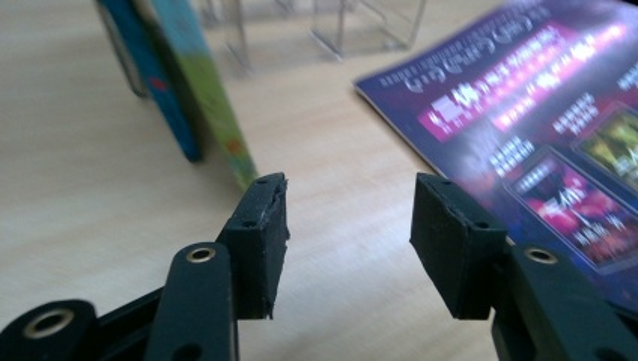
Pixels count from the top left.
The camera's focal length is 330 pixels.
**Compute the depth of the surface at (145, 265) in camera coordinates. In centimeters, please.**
Close to 14.2cm.

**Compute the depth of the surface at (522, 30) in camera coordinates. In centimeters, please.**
Close to 23.6cm.

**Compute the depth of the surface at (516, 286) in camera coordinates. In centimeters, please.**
Close to 6.3cm.

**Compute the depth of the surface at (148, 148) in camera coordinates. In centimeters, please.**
Close to 19.3cm.

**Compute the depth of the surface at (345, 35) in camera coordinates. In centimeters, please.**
Close to 31.3cm.

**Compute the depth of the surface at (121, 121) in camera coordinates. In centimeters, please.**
Close to 20.9cm.

